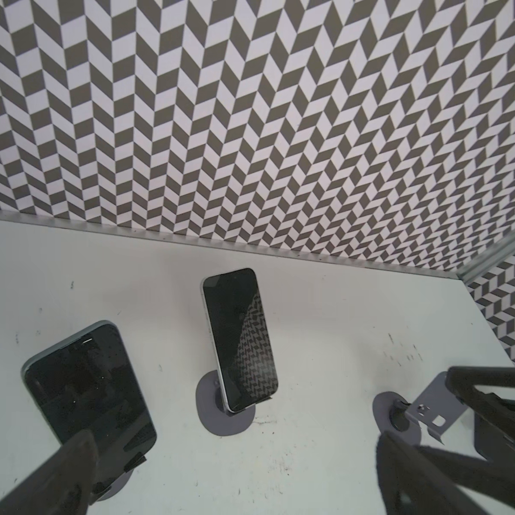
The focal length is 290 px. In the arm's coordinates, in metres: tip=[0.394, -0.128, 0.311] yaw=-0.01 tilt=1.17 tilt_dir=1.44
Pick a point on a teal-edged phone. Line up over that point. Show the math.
Teal-edged phone: at (89, 383)
Spot straight below the gripper: (151, 508)
Offset right in the picture ~ -0.073 m
Offset up in the picture ~ 0.069 m
Picture right, in the arm's axes = (cos(yaw), sin(yaw)) = (cos(-0.01), sin(-0.01)) = (1.000, -0.010)
Picture up, in the arm's axes = (-sin(yaw), cos(yaw)) = (0.010, 1.000)
Move = offset right * picture right + offset up * picture up = -0.073 * (1.000, -0.010) + 0.069 * (0.010, 1.000) = (-0.072, 0.070) m
Target = tip + move = (0.394, -0.128) + (-0.072, 0.070) = (0.322, -0.058) m
Distance to move = sqrt((-0.072)**2 + 0.070**2) = 0.100 m
Lined up to begin with (within 0.02 m)? 0.100 >= 0.02, so no
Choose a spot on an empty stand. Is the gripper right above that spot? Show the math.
Empty stand: at (428, 410)
Spot straight below the gripper: (151, 508)
Offset right in the picture ~ 0.357 m
Offset up in the picture ~ 0.105 m
Picture right, in the arm's axes = (cos(yaw), sin(yaw)) = (cos(-0.01), sin(-0.01)) = (1.000, -0.010)
Picture up, in the arm's axes = (-sin(yaw), cos(yaw)) = (0.010, 1.000)
Move = offset right * picture right + offset up * picture up = 0.357 * (1.000, -0.010) + 0.105 * (0.010, 1.000) = (0.358, 0.101) m
Target = tip + move = (0.394, -0.128) + (0.358, 0.101) = (0.752, -0.027) m
Distance to move = sqrt(0.358**2 + 0.101**2) = 0.372 m
Lined up (within 0.02 m)? 0.372 >= 0.02, so no
